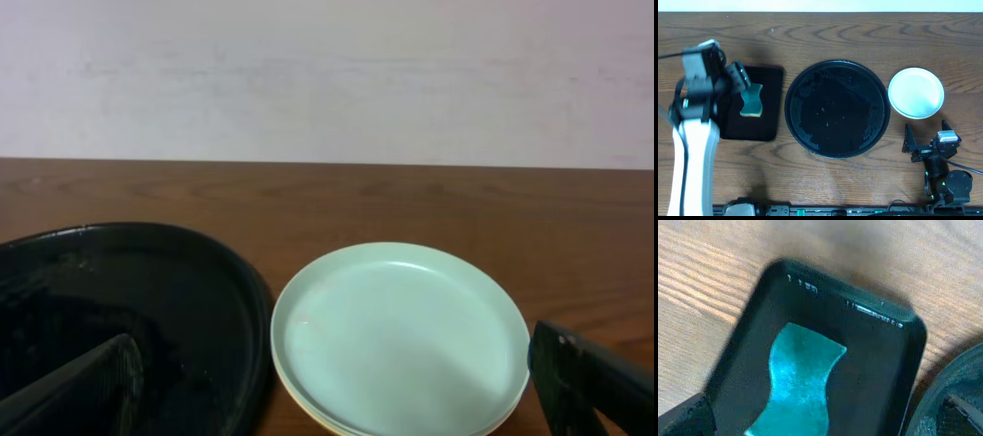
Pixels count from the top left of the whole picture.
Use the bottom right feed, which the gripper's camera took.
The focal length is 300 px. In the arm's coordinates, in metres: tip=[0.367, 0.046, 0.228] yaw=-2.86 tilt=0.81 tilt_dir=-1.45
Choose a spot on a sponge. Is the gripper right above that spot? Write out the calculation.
Sponge: at (796, 392)
Where the gripper would land: (789, 410)
Offset right in the image ≈ 0.006 m
Offset up in the image ≈ 0.017 m
Image right, in the arm's axes = (cos(yaw), sin(yaw)) = (cos(-2.86), sin(-2.86)) = (-0.961, -0.278)
Image up, in the arm's axes = (-sin(yaw), cos(yaw)) = (0.278, -0.961)
Move = offset right × image right + offset up × image up = 0.006 × (-0.961, -0.278) + 0.017 × (0.278, -0.961) = (-0.001, -0.018) m
New position = tip + move = (0.367, 0.046) + (-0.001, -0.018) = (0.366, 0.028) m
Distance to move = √((-0.001)² + (-0.018)²) = 0.018 m
Lined up (within 0.02 m)? 0.018 < 0.02, so yes
